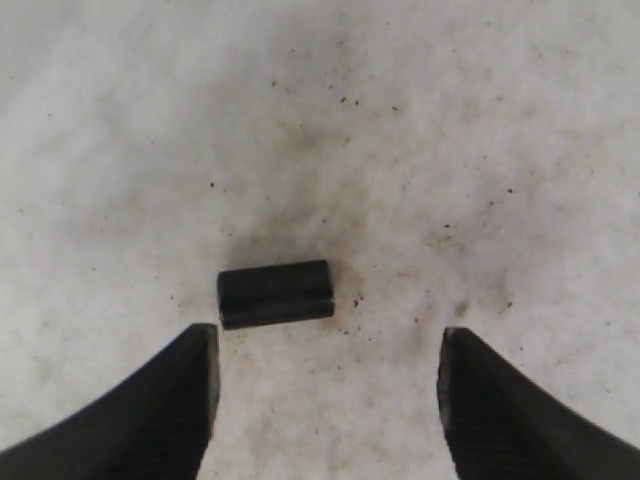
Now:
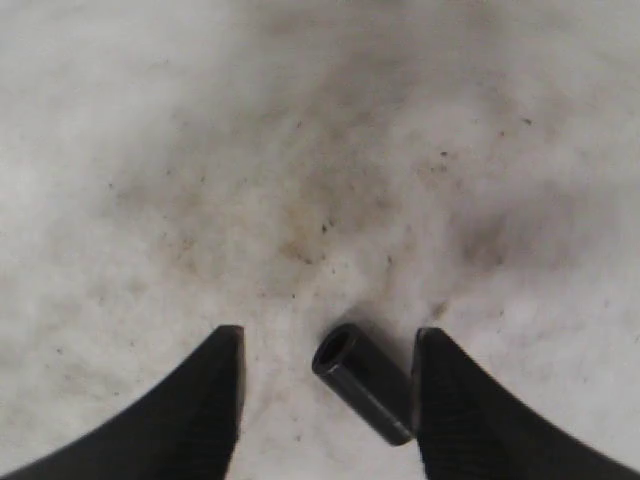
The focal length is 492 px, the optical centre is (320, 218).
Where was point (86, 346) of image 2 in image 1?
hidden
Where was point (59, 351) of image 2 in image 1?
hidden
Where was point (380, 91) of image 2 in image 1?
[419, 187]
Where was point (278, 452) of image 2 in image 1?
out of view
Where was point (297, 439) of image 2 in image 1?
out of view
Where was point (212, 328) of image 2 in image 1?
on the gripper
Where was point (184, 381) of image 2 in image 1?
on the gripper
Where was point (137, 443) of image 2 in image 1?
on the gripper
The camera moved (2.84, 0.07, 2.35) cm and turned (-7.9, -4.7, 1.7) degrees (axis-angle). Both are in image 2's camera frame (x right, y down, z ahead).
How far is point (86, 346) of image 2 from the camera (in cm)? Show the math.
Same point in image 1: hidden, so can't triangulate
Estimated depth ~ 14.9 cm
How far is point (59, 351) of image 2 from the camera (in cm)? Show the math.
Same point in image 1: hidden, so can't triangulate
Estimated depth ~ 15.0 cm
